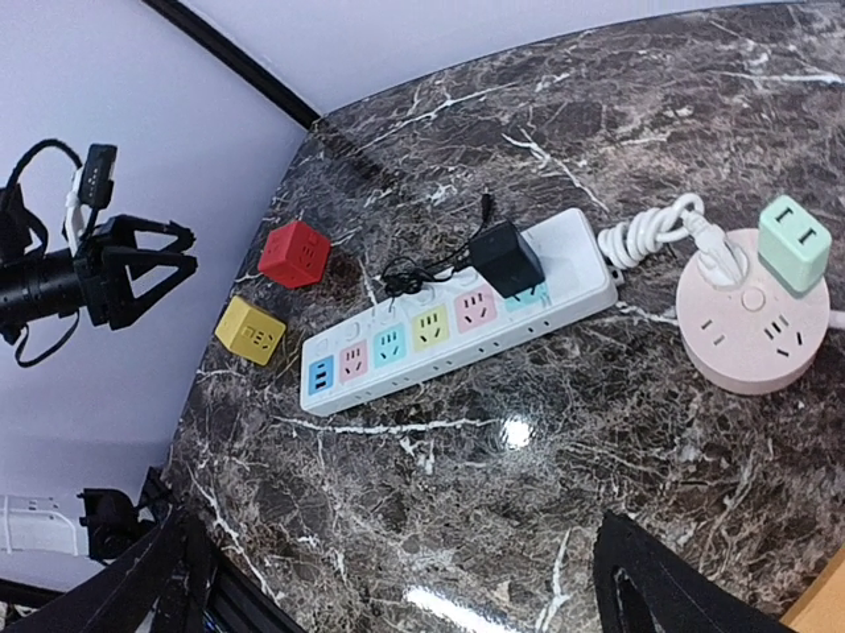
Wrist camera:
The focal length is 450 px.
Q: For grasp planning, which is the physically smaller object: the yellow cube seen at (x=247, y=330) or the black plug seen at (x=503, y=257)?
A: The black plug.
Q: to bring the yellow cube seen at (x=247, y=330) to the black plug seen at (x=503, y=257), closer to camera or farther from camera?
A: Closer.
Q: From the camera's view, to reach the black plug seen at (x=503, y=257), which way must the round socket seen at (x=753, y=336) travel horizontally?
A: Left.
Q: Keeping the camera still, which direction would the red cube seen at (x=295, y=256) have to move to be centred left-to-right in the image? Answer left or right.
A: Right.
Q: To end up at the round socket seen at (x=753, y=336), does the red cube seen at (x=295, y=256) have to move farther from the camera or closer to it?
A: Closer.
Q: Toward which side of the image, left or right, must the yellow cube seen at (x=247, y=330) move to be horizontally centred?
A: Right.
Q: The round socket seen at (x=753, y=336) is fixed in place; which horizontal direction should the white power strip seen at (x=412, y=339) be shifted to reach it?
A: Right.
